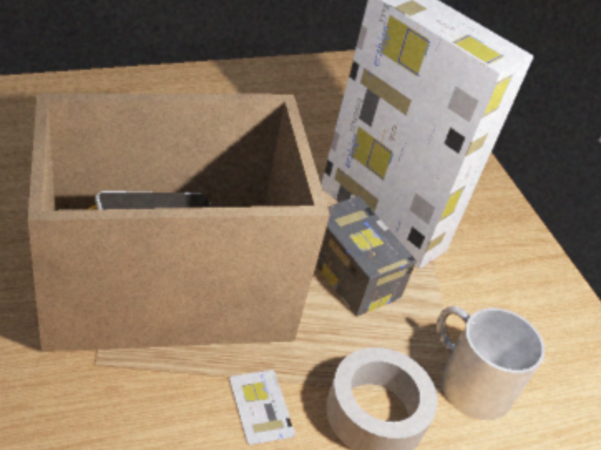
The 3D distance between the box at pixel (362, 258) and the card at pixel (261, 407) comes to 9 inches.
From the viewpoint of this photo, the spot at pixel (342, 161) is 44 inches away.
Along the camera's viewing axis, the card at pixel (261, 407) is 35 inches out.
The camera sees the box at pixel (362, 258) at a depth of 39 inches.
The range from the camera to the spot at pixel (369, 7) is 38 inches.
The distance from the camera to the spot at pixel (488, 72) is 34 inches.
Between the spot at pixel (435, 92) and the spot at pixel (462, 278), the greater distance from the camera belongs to the spot at pixel (462, 278).
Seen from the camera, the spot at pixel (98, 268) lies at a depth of 32 inches.
